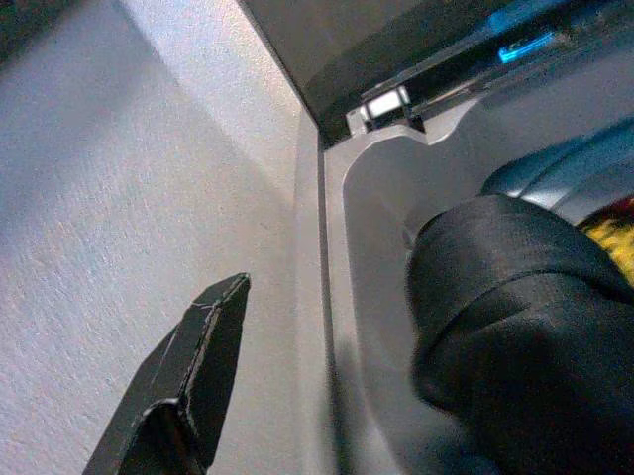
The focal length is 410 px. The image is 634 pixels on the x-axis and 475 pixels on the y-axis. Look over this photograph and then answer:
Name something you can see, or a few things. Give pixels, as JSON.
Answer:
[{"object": "cloth", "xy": [515, 328]}]

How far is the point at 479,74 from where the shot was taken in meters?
0.246

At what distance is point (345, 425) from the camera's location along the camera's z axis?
14.9 cm

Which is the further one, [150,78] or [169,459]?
[150,78]

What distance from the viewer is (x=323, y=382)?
0.151 meters

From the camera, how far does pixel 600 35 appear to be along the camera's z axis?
22.1 cm

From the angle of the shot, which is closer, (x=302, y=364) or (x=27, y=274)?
(x=302, y=364)

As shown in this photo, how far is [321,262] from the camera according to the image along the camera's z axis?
7.55 inches

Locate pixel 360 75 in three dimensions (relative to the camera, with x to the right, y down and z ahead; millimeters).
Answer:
(24, -101, 250)

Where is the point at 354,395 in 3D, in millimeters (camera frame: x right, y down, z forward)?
(13, 61, 155)

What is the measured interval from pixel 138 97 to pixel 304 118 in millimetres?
170

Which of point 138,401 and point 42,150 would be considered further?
point 42,150

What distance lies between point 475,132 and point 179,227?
9.14 inches

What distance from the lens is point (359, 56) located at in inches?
9.54

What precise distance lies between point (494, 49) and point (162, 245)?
0.859 ft

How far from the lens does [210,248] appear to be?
0.345 metres

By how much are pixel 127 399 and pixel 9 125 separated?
256 millimetres

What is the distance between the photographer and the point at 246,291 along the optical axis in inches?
4.12
